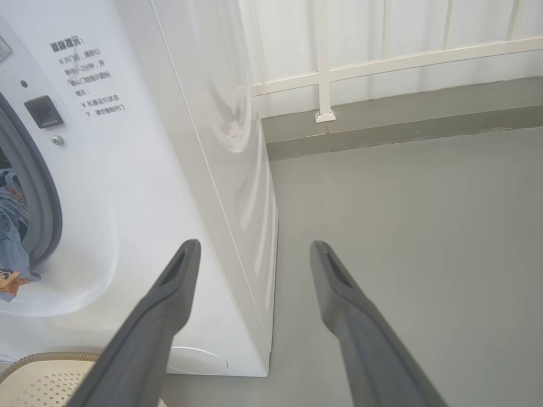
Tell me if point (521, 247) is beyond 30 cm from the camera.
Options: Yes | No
Yes
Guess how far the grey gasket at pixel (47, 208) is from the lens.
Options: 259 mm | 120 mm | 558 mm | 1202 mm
259 mm
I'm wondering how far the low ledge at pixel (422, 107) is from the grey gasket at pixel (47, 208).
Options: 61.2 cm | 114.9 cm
114.9 cm
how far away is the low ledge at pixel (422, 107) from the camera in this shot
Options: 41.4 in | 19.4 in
41.4 in
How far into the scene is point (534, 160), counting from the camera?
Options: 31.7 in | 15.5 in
31.7 in
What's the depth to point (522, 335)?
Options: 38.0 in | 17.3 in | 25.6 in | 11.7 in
17.3 in
